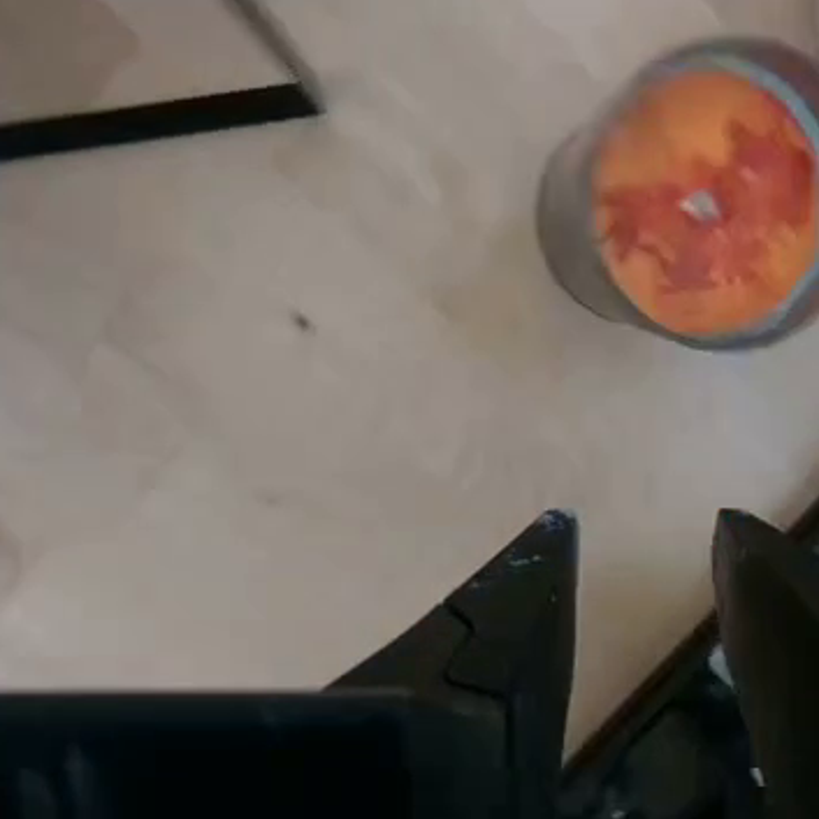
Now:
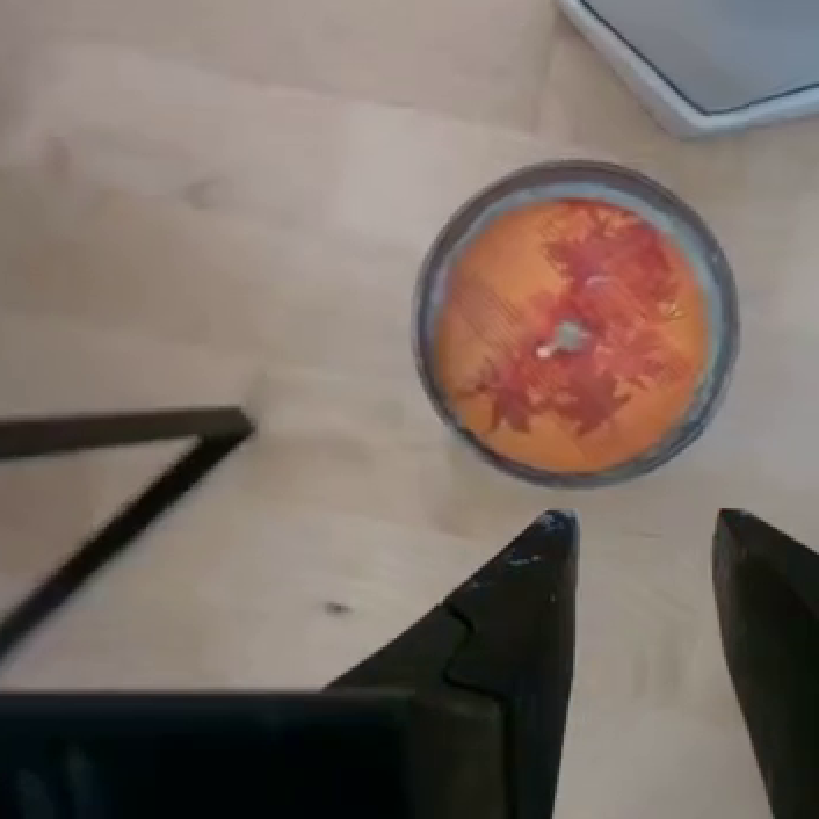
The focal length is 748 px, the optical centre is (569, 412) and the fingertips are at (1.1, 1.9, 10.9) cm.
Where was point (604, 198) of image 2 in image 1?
[797, 113]
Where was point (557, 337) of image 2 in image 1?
[693, 201]
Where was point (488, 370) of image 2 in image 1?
[622, 190]
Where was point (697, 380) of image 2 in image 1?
[774, 306]
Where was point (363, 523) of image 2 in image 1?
[370, 259]
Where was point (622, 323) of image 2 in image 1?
[747, 224]
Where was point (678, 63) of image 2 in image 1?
out of view
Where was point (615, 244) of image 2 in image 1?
[780, 156]
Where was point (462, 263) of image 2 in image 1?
[660, 89]
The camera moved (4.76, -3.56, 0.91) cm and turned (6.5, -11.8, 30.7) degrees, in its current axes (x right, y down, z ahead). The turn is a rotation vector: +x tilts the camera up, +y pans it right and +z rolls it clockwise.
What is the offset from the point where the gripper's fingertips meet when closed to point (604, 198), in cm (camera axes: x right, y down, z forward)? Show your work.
Match in image 1: (797, 113)
Lens distortion: small
Without the rotation = (797, 113) rotated by (-6.5, 11.8, -30.7) degrees = (783, 74)
Parallax in x = 783 - 604 = 179 px
Pixels from centre = 783 - 569 = 214 px
Depth = (focal length × move right - pixels from centre × move ahead) / parallax = (748 × 4.76 - 214 × 0.91) / 179 = (3560.48 - 194.74) / 179 = 3365.74 / 179 = 18.8 cm
Right of the camera = (x - centre x) × depth / focal length = (604 - 569) × 18.8 / 748 = 0.9 cm
Down from the camera = (y - centre y) × depth / focal length = (198 - 412) × 18.8 / 748 = -5.4 cm
From the fingertips = (right, down, depth) - fingertips = (0.9, -5.4, 18.8) - (1.1, 1.9, 10.9) = (-0.2, -7.3, 7.9) cm
If I closed now, would that point be between the fingertips? no
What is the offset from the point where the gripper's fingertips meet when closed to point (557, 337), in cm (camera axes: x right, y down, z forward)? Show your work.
Match in image 1: (693, 201)
Lens distortion: small
Without the rotation = (693, 201) rotated by (-6.5, 11.8, -30.7) degrees = (738, 206)
Parallax in x = 738 - 557 = 181 px
Pixels from centre = 738 - 569 = 169 px
Depth = (focal length × move right - pixels from centre × move ahead) / parallax = (748 × 4.76 - 169 × 0.91) / 181 = (3560.48 - 153.79) / 181 = 3406.69 / 181 = 18.8 cm
Right of the camera = (x - centre x) × depth / focal length = (557 - 569) × 18.8 / 748 = -0.3 cm
Down from the camera = (y - centre y) × depth / focal length = (337 - 412) × 18.8 / 748 = -1.9 cm
From the fingertips = (right, down, depth) - fingertips = (-0.3, -1.9, 18.8) - (1.1, 1.9, 10.9) = (-1.4, -3.8, 7.9) cm
If I closed now, would that point be between the fingertips? no
